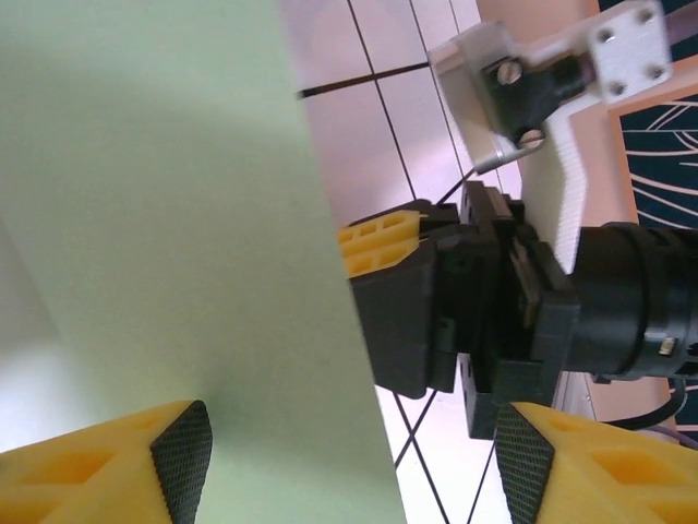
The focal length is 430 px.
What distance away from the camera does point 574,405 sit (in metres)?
0.614

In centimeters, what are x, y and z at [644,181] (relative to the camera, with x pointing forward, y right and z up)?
(55.0, 38.3, 10.7)

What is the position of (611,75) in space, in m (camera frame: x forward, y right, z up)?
(0.112, 0.070, 0.050)

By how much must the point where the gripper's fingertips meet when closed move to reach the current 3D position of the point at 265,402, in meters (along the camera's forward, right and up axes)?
(0.002, -0.020, 0.004)

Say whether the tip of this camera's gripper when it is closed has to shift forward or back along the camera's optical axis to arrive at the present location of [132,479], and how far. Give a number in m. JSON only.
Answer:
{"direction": "back", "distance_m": 0.030}

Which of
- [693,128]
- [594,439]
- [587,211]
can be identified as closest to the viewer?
[594,439]

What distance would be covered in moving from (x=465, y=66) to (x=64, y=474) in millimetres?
127

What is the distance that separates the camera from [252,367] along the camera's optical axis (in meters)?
0.094

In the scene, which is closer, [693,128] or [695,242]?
[695,242]

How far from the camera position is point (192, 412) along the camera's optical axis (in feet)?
0.280

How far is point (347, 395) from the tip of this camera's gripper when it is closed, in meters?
0.007

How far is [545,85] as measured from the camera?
0.116m

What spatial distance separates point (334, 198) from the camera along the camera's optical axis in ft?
0.738

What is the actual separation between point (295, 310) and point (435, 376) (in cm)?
9.0

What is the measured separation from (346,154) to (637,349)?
0.536 ft

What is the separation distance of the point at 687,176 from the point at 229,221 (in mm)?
633

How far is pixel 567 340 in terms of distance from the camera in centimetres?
11.9

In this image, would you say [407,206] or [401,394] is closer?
[401,394]

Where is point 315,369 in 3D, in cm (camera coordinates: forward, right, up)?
(9.1, -0.7, -2.2)

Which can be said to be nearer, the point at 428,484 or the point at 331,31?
the point at 331,31

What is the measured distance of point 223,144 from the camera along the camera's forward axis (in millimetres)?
83

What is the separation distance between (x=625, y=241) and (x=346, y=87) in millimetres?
166

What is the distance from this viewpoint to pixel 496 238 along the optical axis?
141mm

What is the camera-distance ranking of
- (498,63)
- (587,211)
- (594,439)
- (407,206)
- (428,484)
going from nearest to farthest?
(594,439), (498,63), (407,206), (428,484), (587,211)

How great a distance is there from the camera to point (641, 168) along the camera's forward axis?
21.48 inches

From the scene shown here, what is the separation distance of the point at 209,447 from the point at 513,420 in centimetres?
6.5

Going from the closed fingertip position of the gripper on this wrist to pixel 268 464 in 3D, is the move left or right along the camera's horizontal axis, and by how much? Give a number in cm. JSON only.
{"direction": "left", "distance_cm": 2.0}
